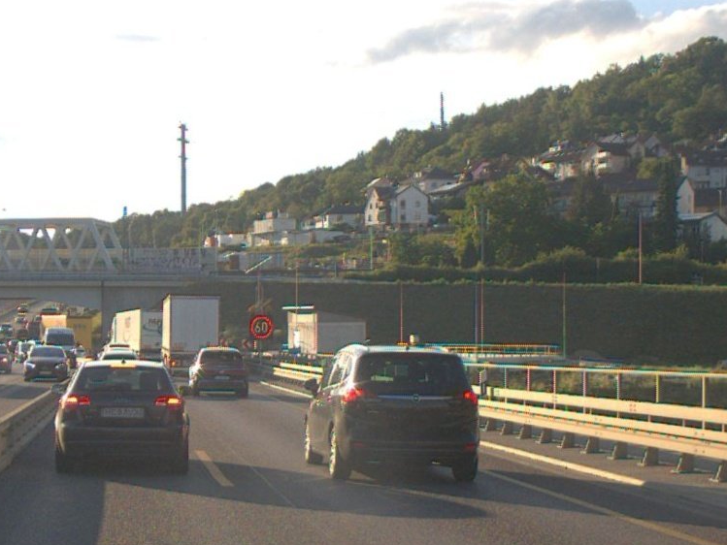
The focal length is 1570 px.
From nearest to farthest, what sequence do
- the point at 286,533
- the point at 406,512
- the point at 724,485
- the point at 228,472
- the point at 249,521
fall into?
the point at 286,533 → the point at 249,521 → the point at 406,512 → the point at 724,485 → the point at 228,472

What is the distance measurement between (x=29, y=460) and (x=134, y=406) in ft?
12.1

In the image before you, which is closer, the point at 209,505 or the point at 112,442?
the point at 209,505

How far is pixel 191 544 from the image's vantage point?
1239cm

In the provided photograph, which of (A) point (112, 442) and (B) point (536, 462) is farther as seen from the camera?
(B) point (536, 462)

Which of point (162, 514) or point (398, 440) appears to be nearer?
point (162, 514)

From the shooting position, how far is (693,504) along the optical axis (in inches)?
675

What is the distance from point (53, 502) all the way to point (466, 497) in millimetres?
4528

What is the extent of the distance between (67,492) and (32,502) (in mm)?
1131

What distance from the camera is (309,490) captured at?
17731mm

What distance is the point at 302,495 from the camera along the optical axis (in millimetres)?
17154

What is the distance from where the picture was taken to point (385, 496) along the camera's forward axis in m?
17.2

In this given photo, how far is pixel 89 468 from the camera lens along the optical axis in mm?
20192

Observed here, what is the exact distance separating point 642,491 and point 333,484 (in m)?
3.58

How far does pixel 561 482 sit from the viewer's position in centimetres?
1957

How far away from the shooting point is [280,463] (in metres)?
22.2

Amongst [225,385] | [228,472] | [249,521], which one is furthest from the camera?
[225,385]

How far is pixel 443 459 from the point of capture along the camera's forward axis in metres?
18.8

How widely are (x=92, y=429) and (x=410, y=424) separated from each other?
149 inches

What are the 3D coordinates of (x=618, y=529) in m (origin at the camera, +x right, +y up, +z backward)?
(2.30, -2.23, -14.55)

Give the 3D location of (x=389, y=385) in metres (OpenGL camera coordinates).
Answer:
(0.30, -1.27, -18.62)

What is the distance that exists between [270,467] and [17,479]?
4045 millimetres

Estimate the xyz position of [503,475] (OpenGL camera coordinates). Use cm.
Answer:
(177, -249, -2036)
